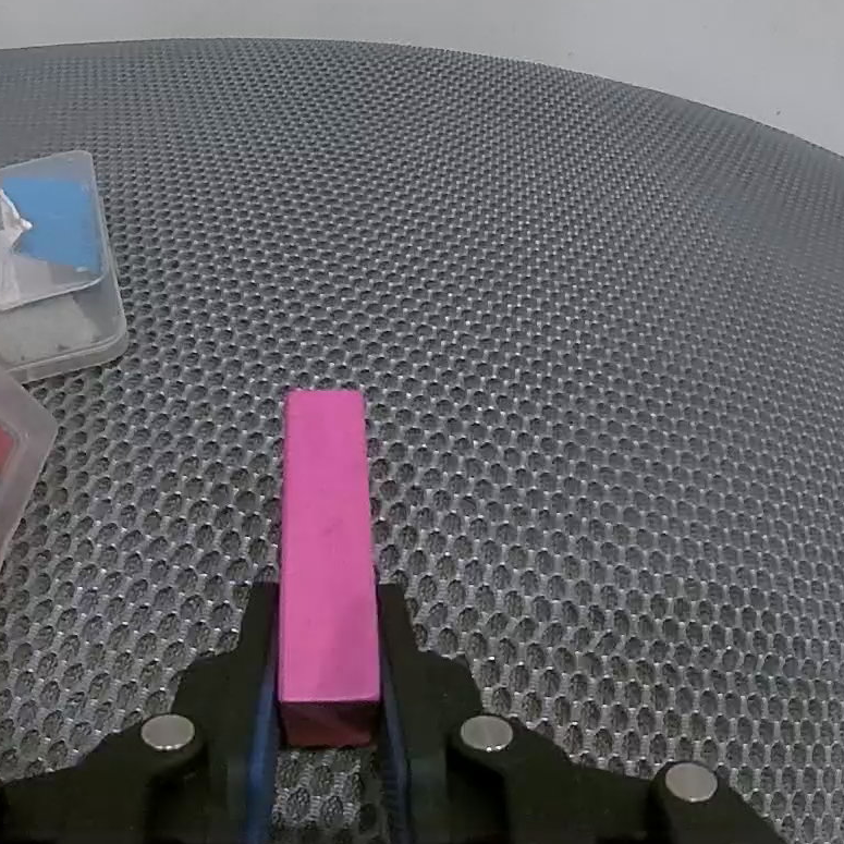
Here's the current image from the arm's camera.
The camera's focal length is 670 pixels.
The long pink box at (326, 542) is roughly 1.7 centimeters across.
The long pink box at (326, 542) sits 11.8 centimeters from the camera.
